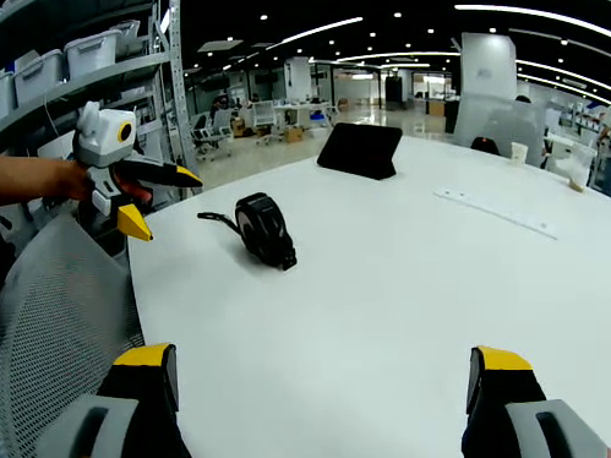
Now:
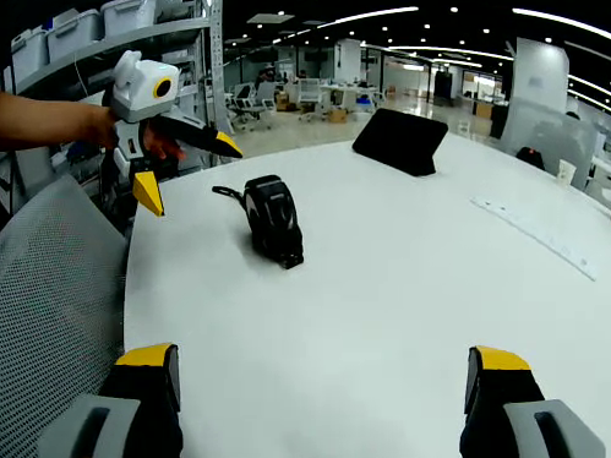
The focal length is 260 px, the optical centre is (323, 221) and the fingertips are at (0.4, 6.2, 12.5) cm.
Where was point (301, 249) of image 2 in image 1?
[293, 252]
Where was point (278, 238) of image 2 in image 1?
[273, 245]
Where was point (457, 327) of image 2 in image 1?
[442, 314]
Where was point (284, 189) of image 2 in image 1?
[272, 202]
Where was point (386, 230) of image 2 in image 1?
[362, 228]
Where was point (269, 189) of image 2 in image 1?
[260, 204]
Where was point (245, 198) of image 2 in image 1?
[236, 217]
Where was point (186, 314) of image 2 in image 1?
[192, 328]
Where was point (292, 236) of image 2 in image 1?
[284, 243]
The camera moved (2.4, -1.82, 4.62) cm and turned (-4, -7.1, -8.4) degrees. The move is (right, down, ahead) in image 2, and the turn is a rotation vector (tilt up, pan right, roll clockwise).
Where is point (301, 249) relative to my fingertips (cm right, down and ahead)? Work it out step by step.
In image 1: (293, 252)
Lens distortion: small
With the camera's turn undone = (293, 252) rotated by (4, 7.1, 8.4) degrees = (322, 231)
Disparity in x = 322 - 301 = 21 px
Pixels from centre = 322 - 323 = -1 px
Depth = (focal length × move right - pixels from centre × move ahead) / disparity = (260 × 2.4 - (-1) × 4.62) / 21 = (624 - (-4.62)) / 21 = 628.62 / 21 = 29.9 cm
Right of the camera = (x - centre x) × depth / focal length = (301 - 323) × 29.9 / 260 = -2.5 cm
Down from the camera = (y - centre y) × depth / focal length = (249 - 221) × 29.9 / 260 = 3.2 cm
From the fingertips = (right, down, depth) - fingertips = (-2.5, 3.2, 29.9) - (0.4, 6.2, 12.5) = (-2.9, -3.0, 17.4) cm
Would the fingertips close on that exact spot? no
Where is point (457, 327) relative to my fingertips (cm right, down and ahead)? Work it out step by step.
In image 1: (442, 314)
Lens distortion: too large to triangulate
Depth by eye ≈ 21.7 cm
Right of the camera ≈ 13.2 cm
Down from the camera ≈ 10.5 cm
From the fingertips = (right, down, depth) - fingertips = (13.2, 10.5, 21.7) - (0.4, 6.2, 12.5) = (12.8, 4.3, 9.2) cm
Would the fingertips close on that exact spot? no
